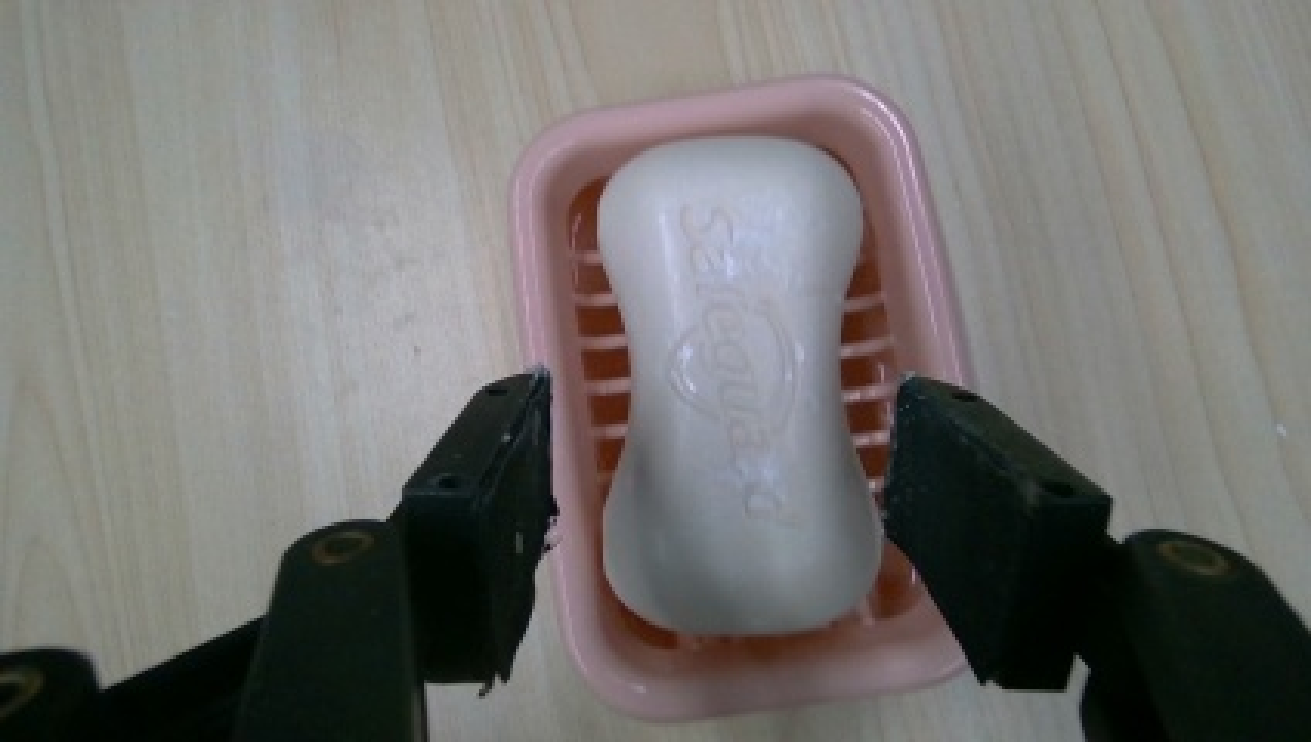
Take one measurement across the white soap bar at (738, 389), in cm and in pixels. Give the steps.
True size: about 9.1 cm
Edges: (734, 137), (743, 631)
Size in pixels = sqrt((743 - 734)^2 + (631 - 137)^2) = 494 px
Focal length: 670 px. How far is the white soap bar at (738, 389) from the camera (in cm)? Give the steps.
Depth = focal length * true size / size in pixels = 670 * 9.1 / 494 = 12.3 cm
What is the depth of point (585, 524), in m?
0.130
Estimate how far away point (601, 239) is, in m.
0.132
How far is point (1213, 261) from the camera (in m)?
0.161
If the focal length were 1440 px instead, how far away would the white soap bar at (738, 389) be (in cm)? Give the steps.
Depth = focal length * true size / size in pixels = 1440 * 9.1 / 494 = 26.5 cm
